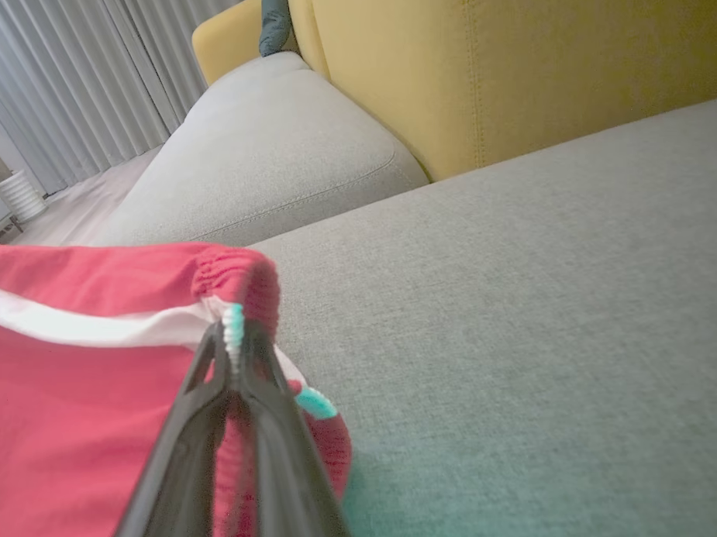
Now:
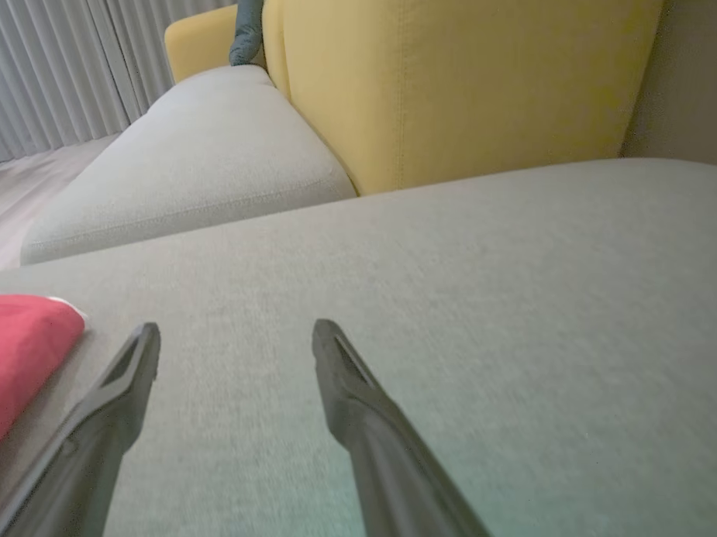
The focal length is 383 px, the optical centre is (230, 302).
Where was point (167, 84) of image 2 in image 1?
[200, 88]
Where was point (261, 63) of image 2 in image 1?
[293, 47]
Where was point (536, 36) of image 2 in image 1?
out of view
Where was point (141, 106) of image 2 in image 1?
[178, 115]
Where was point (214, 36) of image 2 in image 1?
[240, 30]
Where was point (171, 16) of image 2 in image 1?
[196, 20]
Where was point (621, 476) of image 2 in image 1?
out of view
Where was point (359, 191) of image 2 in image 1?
[430, 173]
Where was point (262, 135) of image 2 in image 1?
[307, 125]
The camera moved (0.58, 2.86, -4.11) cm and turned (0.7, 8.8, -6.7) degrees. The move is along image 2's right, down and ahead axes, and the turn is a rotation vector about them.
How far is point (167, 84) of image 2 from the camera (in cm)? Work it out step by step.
In image 1: (200, 88)
Lens distortion: small
With the camera's turn undone = (200, 88) rotated by (-0.7, -8.8, 6.7) degrees = (166, 85)
Shift in x = 166 - 167 = -1 px, too small to triangulate
Depth by eye: about 334.8 cm
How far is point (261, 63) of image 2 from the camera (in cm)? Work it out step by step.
In image 1: (293, 47)
Lens distortion: small
With the camera's turn undone = (293, 47) rotated by (-0.7, -8.8, 6.7) degrees = (262, 64)
Shift in x = 262 - 261 = 1 px, too small to triangulate
Depth by eye: about 212.2 cm
